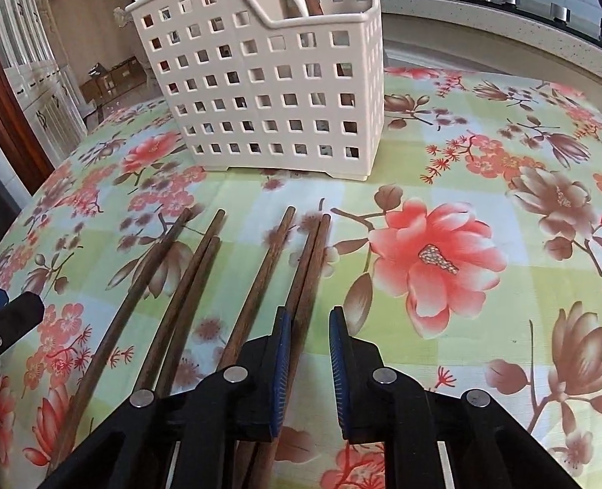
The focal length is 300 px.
(1) I want to know how far the tabletop at pixel (527, 262) is from the camera. (in mm) Return JSON.
Solution: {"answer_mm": 128}
(2) how far away is the cream plastic holder at pixel (277, 81) from the camera in this shot
(in mm) Return JSON.
Solution: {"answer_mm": 146}
(3) I want to know how far the surface at (77, 278) is from the camera. (in mm) Return JSON.
Solution: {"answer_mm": 177}
